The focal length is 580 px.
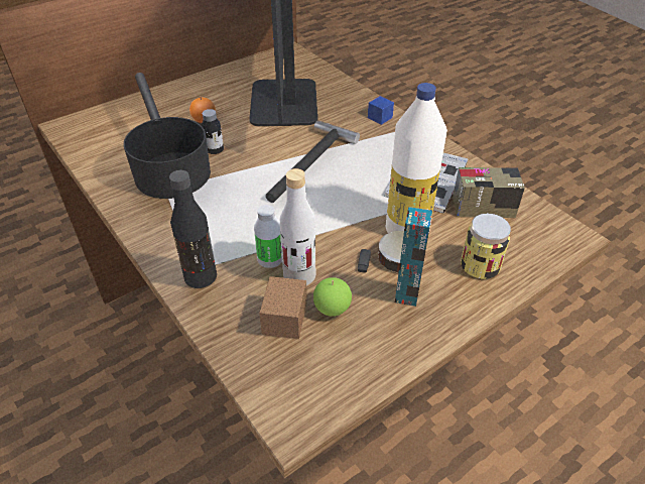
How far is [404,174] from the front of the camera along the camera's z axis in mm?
1035

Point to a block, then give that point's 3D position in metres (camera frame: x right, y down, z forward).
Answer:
(380, 110), at (0.140, -0.319, 1.415)

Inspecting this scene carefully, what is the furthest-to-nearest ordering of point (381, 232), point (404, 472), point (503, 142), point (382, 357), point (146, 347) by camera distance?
point (503, 142), point (146, 347), point (404, 472), point (381, 232), point (382, 357)

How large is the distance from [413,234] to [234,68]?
3.166ft

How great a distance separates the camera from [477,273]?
105.8 cm

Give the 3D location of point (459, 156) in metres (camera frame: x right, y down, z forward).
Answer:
(0.309, -0.193, 1.322)

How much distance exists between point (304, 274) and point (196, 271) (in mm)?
191

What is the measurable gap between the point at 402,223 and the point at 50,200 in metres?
1.70

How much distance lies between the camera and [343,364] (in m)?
0.94

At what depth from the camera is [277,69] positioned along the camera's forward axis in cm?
114.3

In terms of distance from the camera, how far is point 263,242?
104.6cm

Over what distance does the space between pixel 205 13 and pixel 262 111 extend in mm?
329

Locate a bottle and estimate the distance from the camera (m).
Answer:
[297, 231], 0.963 m

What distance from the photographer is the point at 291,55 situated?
4.580ft

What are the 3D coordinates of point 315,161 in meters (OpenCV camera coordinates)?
(-0.015, -0.182, 1.327)

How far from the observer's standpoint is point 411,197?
106.1 cm

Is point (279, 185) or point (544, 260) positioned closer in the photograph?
point (544, 260)

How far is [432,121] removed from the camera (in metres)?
0.97

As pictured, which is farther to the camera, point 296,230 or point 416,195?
point 416,195
